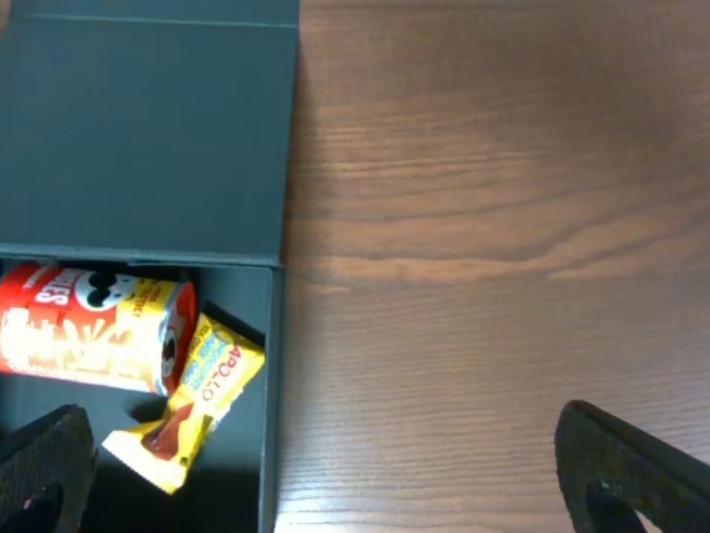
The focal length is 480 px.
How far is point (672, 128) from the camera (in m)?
0.335
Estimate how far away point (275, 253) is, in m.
0.251
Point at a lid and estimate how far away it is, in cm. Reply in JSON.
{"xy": [116, 154], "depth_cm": 27.9}
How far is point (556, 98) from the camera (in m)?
0.335
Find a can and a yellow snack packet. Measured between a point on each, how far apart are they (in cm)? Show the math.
Can: at (86, 326), depth: about 26.1 cm
Yellow snack packet: at (154, 446), depth: about 30.0 cm
Offset in the image plane: about 8.4 cm
Depth offset = 30.0 - 26.1 = 3.9 cm
Total distance = sqrt(offset in the image plane^2 + depth offset^2) = sqrt(8.4^2 + 3.9^2) = 9.3 cm
